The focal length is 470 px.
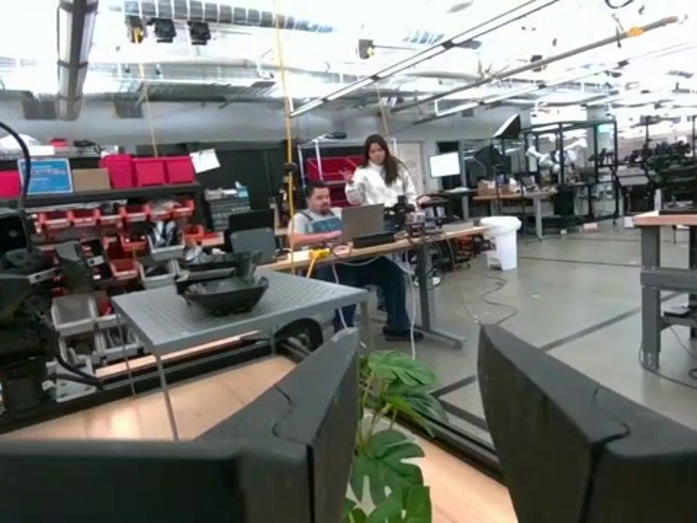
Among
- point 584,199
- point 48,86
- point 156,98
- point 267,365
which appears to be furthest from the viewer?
point 584,199

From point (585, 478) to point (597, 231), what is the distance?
22.007 ft

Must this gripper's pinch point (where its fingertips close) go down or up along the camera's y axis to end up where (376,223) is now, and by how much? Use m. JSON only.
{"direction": "up", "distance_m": 0.269}

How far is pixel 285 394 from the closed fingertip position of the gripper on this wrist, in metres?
0.045

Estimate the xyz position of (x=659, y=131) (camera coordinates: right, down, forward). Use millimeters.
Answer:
(3339, -1393, 4864)

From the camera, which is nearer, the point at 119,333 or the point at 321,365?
the point at 321,365

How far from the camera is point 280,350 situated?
80.7 cm

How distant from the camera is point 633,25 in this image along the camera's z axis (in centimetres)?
438.6

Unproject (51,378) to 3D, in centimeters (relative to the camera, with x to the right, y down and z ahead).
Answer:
(-42.7, 16.9, 69.0)

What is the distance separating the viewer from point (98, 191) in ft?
6.817

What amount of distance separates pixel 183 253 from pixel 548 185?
4.453m

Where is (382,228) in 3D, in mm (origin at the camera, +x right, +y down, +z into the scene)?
(226, -212, 3074)

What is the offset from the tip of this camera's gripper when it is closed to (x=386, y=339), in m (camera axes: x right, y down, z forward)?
(0.261, 0.534, 3.228)

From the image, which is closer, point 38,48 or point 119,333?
point 119,333

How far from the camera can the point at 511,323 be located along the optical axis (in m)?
3.372

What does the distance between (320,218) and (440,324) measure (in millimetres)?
1257

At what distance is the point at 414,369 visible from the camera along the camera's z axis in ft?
1.136

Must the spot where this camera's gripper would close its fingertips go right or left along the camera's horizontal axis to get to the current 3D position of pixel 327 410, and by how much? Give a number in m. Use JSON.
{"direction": "left", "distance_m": 0.018}

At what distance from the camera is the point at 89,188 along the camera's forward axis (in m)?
2.064

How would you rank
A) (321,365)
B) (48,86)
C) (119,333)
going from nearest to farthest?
(321,365) < (119,333) < (48,86)

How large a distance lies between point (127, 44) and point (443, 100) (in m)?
3.152

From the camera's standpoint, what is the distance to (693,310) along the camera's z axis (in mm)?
2511

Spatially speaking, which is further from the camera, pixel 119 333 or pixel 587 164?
pixel 587 164

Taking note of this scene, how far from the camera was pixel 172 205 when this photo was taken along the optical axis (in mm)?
2237

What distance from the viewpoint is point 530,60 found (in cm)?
497.6

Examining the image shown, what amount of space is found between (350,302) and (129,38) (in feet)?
13.549

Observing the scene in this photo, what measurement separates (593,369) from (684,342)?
0.628m
